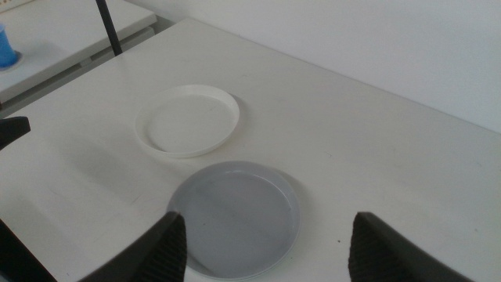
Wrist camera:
Euclidean distance to the grey dish located at (235, 218) from fingertips ... 383 mm.
